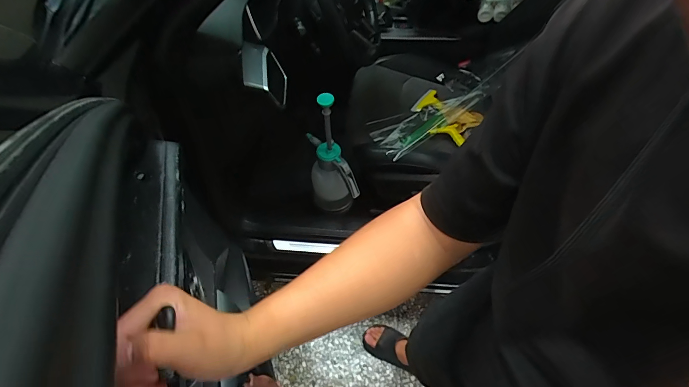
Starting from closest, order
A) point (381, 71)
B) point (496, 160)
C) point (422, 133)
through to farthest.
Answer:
1. point (496, 160)
2. point (422, 133)
3. point (381, 71)

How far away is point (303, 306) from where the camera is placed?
0.306m

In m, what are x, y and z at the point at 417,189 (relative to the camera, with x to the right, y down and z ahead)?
(0.209, -0.013, 1.029)

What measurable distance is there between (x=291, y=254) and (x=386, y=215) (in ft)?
2.584

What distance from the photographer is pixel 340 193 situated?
1.135 m

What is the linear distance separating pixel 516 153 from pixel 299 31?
0.630 metres

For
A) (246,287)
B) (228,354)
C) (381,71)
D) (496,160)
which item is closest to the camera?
(228,354)

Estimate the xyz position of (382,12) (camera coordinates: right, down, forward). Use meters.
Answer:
(0.120, -0.572, 1.137)

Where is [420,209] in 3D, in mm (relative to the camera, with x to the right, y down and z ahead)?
(78, 16, 370)

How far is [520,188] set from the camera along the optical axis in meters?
0.282

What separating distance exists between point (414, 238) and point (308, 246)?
2.520 feet

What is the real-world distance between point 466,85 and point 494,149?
3.222 ft

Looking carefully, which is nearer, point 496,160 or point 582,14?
point 582,14

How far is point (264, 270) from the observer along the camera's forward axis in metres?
1.107

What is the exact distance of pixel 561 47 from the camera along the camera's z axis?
237mm

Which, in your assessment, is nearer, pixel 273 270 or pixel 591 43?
pixel 591 43

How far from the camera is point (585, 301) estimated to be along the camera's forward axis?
25.5 cm

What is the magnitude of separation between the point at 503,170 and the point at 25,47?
785mm

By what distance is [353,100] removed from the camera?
1.145 meters

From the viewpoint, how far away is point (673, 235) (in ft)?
0.591

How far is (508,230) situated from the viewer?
309 mm

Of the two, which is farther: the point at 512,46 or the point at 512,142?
the point at 512,46

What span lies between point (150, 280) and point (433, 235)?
0.996 feet
